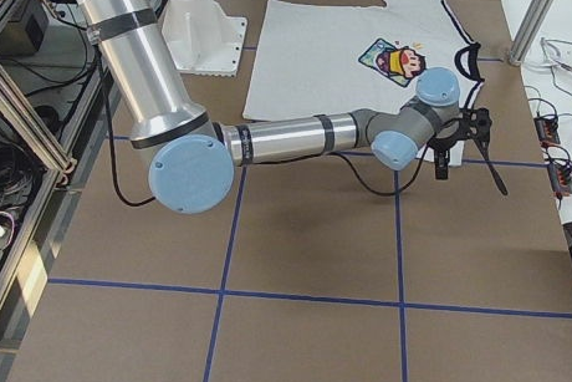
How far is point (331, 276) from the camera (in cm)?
104.4
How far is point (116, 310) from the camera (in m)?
1.002
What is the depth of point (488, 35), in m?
1.525
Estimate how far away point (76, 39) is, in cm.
260.7
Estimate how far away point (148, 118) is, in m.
0.628
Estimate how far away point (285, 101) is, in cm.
134.5
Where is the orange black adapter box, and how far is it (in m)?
(546, 127), 1.384 m
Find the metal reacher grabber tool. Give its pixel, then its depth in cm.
(551, 54), 162.1 cm
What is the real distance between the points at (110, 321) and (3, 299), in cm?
108.5
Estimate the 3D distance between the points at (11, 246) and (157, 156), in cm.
162.6
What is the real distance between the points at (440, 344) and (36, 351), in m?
0.840
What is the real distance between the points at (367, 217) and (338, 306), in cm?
23.7
